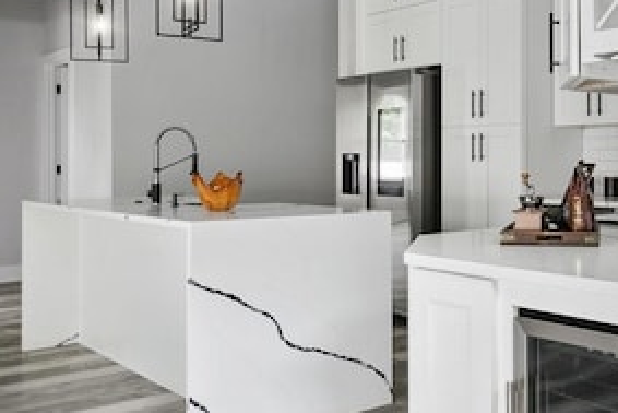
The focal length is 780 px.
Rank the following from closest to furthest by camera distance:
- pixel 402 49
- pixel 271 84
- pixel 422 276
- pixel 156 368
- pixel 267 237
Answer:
pixel 422 276
pixel 267 237
pixel 156 368
pixel 402 49
pixel 271 84

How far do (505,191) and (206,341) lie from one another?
7.36ft

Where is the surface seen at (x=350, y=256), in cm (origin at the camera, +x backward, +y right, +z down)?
(-350, 19, 22)

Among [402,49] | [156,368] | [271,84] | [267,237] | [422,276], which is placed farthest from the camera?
[271,84]

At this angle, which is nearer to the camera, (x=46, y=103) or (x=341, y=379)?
(x=341, y=379)

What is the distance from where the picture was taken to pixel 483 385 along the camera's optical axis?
1813 mm

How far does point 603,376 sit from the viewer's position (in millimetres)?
1544

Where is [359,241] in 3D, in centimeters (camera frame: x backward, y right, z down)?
(-353, 23, 15)

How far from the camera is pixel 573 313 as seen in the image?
62.2 inches

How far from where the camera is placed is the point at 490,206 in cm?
477

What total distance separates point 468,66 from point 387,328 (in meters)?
2.03

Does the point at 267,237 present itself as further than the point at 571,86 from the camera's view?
Yes

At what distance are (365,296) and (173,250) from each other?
1.00 metres

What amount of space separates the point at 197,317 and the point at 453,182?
7.87ft

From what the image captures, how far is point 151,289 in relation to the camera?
13.7 ft

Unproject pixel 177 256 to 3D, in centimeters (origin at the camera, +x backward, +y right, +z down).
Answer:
(-395, -60, 23)

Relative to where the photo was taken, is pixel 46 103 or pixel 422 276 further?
pixel 46 103

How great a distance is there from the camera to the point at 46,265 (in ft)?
16.2

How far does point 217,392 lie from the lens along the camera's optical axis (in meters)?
3.17

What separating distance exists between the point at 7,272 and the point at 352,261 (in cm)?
526

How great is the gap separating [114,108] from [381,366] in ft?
11.6

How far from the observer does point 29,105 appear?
800 cm

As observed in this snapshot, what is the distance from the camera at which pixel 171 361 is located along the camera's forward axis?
3972mm
